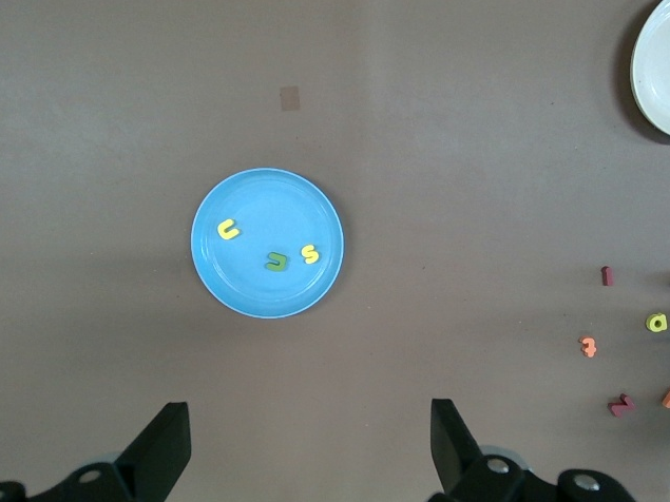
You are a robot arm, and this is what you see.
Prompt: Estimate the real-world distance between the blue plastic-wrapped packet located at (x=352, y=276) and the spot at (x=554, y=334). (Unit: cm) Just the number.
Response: not in frame

